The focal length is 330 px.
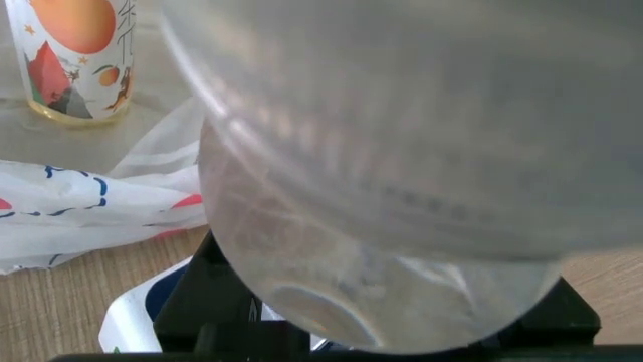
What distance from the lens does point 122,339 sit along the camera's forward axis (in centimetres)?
15.9

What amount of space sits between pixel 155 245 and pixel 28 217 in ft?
0.239

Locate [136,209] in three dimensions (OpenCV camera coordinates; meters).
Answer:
(-0.100, 0.016, 0.178)

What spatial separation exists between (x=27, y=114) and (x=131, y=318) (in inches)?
6.42

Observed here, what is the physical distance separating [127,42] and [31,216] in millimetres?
139

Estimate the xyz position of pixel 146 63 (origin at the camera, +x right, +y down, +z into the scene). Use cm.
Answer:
(-15.4, -10.3, 29.1)

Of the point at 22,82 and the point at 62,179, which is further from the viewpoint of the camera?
the point at 22,82

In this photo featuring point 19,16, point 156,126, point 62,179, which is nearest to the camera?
point 62,179

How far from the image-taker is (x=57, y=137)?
222 mm

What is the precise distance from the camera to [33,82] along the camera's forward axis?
0.221 metres

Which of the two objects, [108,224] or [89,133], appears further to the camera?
[89,133]

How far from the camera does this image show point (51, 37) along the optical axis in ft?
0.660

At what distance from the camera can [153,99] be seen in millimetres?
273

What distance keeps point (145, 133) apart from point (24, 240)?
0.351 feet

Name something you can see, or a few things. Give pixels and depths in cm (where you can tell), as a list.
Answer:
- scanner [131,317]: 16.1 cm
- clear bottle [402,150]

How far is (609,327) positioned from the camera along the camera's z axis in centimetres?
29.2

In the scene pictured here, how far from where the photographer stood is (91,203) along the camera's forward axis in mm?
163

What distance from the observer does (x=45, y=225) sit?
0.169 metres
